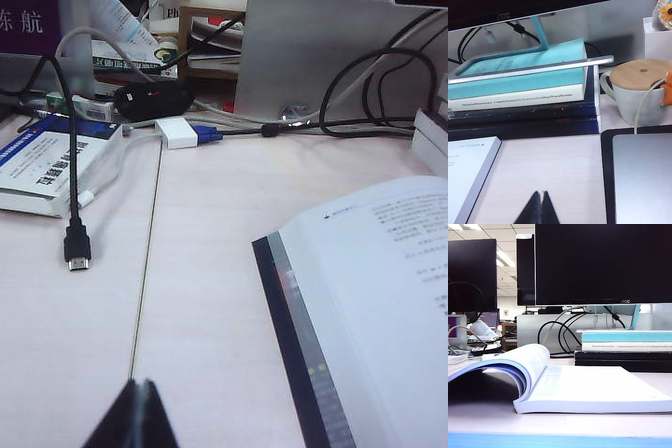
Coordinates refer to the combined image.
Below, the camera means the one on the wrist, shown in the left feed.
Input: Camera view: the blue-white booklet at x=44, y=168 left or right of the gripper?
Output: left
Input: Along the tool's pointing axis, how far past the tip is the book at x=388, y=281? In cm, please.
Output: 15.3 centimetres
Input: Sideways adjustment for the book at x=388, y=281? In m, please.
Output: 0.137 metres to the right
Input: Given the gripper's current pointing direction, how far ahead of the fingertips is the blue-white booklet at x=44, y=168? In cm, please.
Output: 31.4 centimetres
